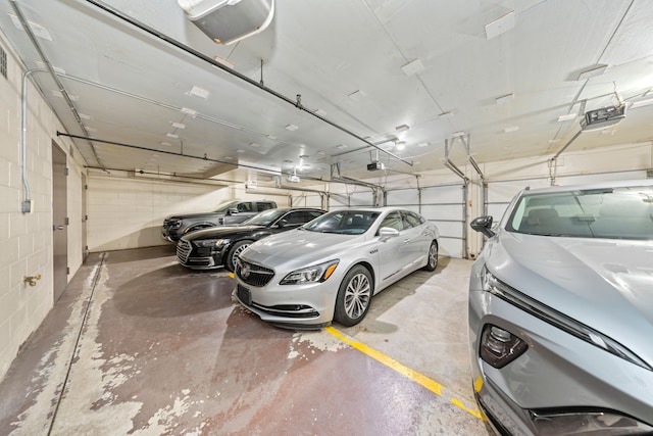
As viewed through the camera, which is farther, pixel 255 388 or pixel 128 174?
pixel 128 174

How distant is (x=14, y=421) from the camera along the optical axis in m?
1.39

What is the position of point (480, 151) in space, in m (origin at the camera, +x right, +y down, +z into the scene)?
(4.19, -1.81, 5.80)

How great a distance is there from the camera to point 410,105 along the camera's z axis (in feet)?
11.0

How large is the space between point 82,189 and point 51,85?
192 inches

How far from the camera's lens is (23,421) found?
1.39m

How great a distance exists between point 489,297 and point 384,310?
1975 mm

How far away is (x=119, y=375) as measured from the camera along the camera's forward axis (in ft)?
5.81

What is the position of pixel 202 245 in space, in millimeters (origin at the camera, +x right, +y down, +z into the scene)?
(-2499, 555, 4285)

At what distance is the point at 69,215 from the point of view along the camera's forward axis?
4.16m

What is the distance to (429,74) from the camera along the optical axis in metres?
2.60

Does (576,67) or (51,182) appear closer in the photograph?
(576,67)

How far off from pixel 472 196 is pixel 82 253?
11481 mm

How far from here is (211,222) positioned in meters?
7.66

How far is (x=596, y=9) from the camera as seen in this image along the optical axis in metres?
1.77

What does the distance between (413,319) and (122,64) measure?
4550mm

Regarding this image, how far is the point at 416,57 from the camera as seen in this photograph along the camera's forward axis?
232cm

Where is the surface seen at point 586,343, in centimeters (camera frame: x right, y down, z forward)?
(89, 43, 73)

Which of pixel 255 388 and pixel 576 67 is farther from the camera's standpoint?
pixel 576 67

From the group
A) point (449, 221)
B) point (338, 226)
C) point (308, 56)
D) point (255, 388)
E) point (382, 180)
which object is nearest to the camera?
point (255, 388)

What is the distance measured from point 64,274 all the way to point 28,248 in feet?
6.30

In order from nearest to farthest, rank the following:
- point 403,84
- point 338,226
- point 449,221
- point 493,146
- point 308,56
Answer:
point 308,56
point 403,84
point 338,226
point 493,146
point 449,221

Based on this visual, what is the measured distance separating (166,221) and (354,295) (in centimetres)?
807
